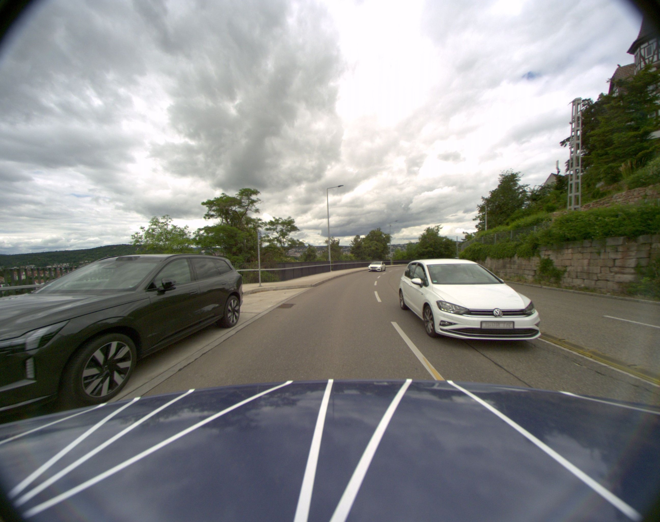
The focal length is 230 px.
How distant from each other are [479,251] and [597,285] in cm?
1214

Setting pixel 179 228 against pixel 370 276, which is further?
pixel 370 276

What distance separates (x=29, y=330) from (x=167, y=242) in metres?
17.9

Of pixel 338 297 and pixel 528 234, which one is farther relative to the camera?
pixel 528 234

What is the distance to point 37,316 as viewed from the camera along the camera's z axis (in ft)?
8.44

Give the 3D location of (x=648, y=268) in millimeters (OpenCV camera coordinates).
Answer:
(11547, 166, 8448)

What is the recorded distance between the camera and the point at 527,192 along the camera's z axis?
2848cm

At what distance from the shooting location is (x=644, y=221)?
845cm

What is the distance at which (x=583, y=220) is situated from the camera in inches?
413

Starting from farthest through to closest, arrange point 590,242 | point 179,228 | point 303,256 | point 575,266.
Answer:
point 303,256, point 179,228, point 575,266, point 590,242

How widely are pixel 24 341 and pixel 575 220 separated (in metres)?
17.1

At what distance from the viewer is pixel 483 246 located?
21.2 m

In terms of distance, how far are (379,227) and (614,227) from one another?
50.6m

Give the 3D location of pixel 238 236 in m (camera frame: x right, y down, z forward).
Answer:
(-7.81, -2.32, 19.59)

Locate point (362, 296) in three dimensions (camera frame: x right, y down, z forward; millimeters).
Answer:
(1452, 1496, 10612)

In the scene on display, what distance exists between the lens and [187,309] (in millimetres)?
3981

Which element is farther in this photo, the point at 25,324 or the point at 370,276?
the point at 370,276

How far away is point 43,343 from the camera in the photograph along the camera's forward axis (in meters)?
2.16

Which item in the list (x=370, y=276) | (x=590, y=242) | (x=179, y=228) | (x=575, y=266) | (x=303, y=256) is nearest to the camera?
(x=590, y=242)

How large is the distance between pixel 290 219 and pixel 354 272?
33.5 ft

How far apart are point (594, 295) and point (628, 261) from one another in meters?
1.70

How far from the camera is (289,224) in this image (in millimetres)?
28598

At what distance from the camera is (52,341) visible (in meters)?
2.22
